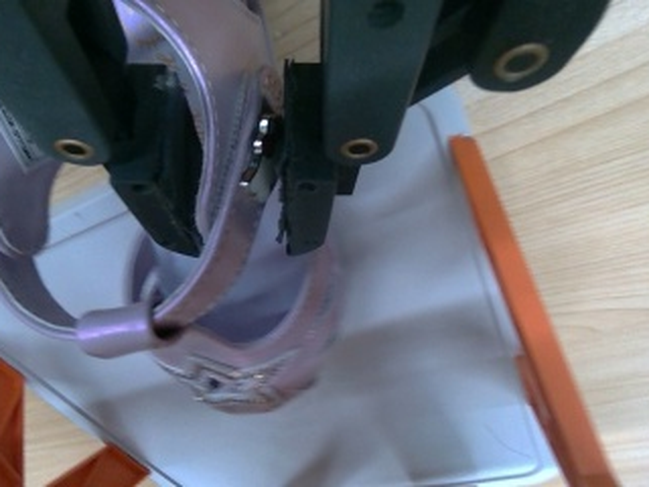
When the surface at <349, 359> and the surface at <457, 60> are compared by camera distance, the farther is the surface at <349, 359>.
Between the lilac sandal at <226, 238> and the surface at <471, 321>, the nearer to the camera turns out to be the lilac sandal at <226, 238>.
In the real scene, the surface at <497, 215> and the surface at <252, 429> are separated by 0.188 m, point to point.
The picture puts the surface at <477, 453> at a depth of 0.251 m.
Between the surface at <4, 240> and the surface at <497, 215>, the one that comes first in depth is the surface at <4, 240>.
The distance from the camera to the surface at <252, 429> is 0.246 m.
